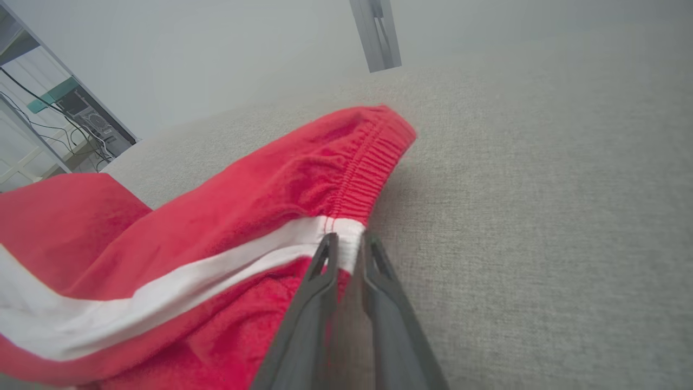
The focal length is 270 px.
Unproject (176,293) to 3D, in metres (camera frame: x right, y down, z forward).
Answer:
(-0.060, 0.027, 0.095)

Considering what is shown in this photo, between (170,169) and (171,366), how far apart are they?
0.908ft

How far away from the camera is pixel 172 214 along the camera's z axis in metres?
0.126

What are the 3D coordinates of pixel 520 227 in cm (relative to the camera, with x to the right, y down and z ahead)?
(7.7, 0.4, 11.8)

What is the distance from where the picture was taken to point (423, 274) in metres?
0.120

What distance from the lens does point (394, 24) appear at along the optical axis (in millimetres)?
510

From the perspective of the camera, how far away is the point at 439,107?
20.2 cm

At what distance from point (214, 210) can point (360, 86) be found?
232 millimetres

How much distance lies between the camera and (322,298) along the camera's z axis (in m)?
0.073

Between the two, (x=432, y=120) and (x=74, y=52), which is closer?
(x=432, y=120)

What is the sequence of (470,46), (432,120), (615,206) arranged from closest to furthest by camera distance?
(615,206)
(432,120)
(470,46)

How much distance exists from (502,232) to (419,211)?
40 millimetres

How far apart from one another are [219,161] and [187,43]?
0.587m

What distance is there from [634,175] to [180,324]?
0.655 feet

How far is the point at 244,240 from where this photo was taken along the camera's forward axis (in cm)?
10.4

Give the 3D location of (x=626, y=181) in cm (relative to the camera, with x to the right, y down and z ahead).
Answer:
(12.4, -1.6, 11.4)

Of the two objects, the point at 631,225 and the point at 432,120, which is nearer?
the point at 631,225

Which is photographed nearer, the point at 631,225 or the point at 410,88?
the point at 631,225

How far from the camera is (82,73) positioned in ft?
2.673

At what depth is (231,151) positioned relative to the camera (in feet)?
0.913

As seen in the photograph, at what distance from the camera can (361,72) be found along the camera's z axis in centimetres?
59.2

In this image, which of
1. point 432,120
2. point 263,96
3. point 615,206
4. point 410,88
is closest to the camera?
point 615,206

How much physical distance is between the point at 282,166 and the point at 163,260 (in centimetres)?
6.3
